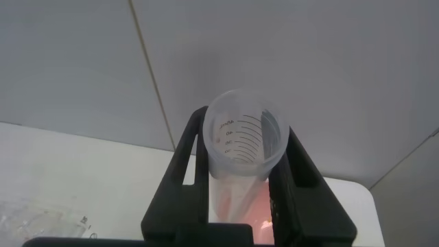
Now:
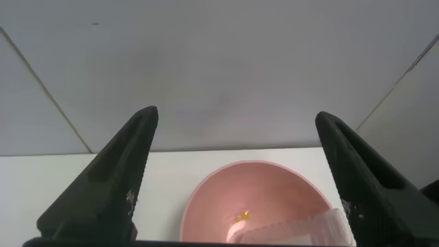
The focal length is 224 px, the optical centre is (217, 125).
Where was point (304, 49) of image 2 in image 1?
[336, 112]
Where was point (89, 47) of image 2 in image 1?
[195, 95]
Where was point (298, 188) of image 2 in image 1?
hidden
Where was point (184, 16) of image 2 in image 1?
[255, 86]
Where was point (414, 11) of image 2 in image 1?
[424, 99]
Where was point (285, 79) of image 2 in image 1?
[320, 129]
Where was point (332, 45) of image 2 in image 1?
[357, 113]
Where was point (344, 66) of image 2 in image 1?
[369, 127]
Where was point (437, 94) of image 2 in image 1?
out of view
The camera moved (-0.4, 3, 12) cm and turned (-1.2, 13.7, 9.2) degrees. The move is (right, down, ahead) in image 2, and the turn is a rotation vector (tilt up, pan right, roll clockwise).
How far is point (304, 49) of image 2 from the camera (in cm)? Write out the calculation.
Same point in image 1: (336, 112)
Lens distortion: small
Corrected for the turn = (336, 112) rotated by (1.2, -13.7, -9.2) degrees = (271, 95)
Shift in y = 95 - 49 = 46 px
Pixels from centre = 95 - 125 = -30 px
Depth = (focal length * move down - pixels from centre * move ahead) / shift = (224 * 3 - (-30) * 12) / 46 = (672 - (-360)) / 46 = 1032 / 46 = 22.4 cm
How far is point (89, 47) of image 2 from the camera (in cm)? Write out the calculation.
Same point in image 1: (195, 95)
Lens distortion: small
Corrected for the turn = (195, 95) rotated by (1.2, -13.7, -9.2) degrees = (133, 97)
Shift in y = 97 - 47 = 50 px
Pixels from centre = 97 - 125 = -28 px
Depth = (focal length * move down - pixels from centre * move ahead) / shift = (224 * 3 - (-28) * 12) / 50 = (672 - (-336)) / 50 = 1008 / 50 = 20.2 cm
